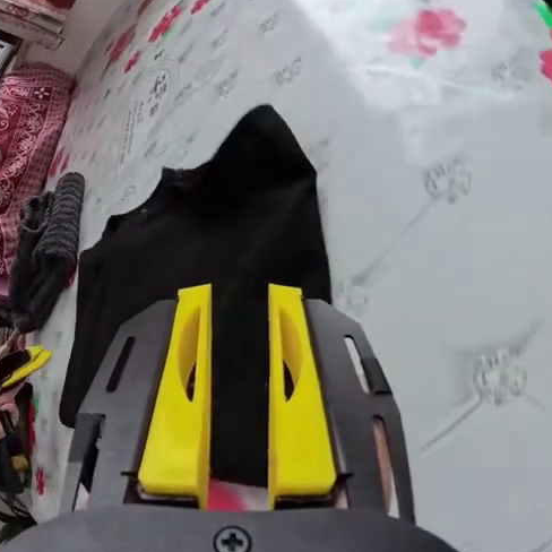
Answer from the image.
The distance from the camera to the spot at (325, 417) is 7cm.
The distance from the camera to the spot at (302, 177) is 30cm.
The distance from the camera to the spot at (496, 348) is 18cm.
